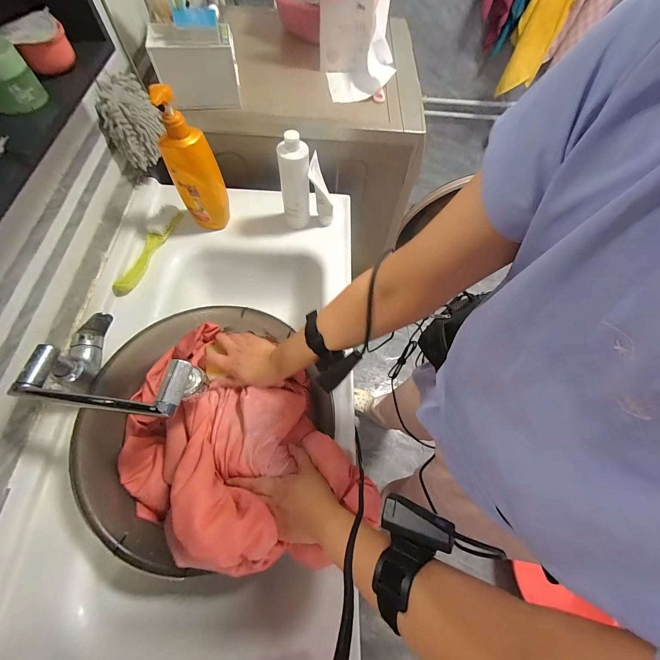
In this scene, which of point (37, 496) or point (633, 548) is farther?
point (37, 496)

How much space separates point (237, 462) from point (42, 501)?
0.30 meters

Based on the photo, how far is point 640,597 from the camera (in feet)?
0.53

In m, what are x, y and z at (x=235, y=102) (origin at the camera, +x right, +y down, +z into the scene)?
(-0.213, -0.512, 0.654)

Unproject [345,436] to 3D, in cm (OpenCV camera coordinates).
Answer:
(2.5, 17.4, 47.6)

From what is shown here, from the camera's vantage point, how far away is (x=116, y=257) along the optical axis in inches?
23.76

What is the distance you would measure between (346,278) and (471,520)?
1.751 feet

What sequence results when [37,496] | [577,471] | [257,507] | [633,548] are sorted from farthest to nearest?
[37,496], [257,507], [577,471], [633,548]

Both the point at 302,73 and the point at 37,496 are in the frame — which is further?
the point at 302,73

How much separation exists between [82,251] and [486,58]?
2.24 m

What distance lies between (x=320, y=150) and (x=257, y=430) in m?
0.67

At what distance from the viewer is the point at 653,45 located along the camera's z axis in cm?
13.3

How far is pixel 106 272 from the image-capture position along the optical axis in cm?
58.5

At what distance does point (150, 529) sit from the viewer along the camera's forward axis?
0.42 m

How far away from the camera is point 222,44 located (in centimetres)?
56.9

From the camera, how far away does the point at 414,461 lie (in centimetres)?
125.8

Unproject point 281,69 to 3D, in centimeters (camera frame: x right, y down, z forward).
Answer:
(-12.5, -66.6, 74.5)

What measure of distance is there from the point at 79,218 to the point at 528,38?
2.09 m

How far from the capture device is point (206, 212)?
2.035 ft

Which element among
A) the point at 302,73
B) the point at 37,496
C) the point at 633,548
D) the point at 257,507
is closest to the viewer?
the point at 633,548

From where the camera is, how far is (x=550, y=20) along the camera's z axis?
1.37m

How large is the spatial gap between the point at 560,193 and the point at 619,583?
0.771 ft

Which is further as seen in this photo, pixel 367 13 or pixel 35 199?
pixel 367 13
